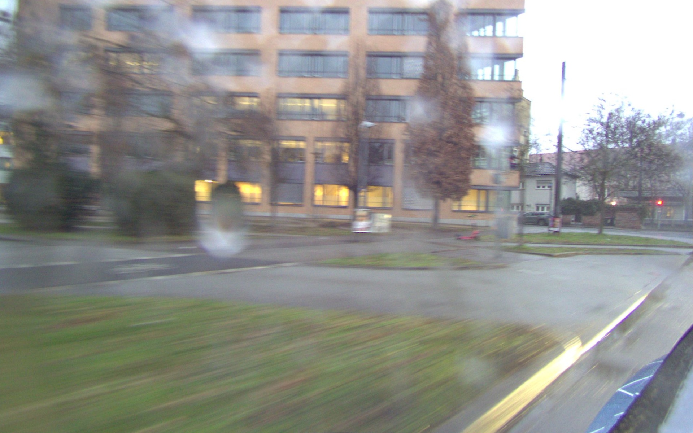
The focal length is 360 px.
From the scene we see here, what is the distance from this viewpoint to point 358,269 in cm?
806

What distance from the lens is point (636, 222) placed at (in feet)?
134

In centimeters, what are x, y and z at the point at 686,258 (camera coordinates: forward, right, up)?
(1281, 1233, -160)

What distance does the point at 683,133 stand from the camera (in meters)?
19.5

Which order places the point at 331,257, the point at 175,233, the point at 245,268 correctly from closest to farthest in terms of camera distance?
the point at 245,268 → the point at 331,257 → the point at 175,233

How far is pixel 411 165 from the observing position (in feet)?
71.7

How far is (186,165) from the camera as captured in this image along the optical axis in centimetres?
1850

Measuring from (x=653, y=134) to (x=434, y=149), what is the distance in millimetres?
11089

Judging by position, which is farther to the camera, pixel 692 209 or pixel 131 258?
pixel 692 209

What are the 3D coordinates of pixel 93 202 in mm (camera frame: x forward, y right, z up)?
(12446, -8619, 343)

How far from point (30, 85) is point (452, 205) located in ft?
93.5

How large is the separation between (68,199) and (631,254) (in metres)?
19.9

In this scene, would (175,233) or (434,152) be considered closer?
(175,233)

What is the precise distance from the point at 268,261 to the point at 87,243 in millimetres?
5302

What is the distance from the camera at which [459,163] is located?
20.6 metres

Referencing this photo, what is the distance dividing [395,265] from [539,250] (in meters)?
7.01

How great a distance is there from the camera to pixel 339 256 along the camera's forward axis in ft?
29.8

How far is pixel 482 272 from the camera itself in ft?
27.2

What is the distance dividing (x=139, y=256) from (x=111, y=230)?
12.5ft

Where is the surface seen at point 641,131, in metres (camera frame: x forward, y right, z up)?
(21.03, 17.61, 4.58)

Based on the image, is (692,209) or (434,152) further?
(692,209)

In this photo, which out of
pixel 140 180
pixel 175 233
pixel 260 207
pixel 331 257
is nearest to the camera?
pixel 331 257

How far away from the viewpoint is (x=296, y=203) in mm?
30368
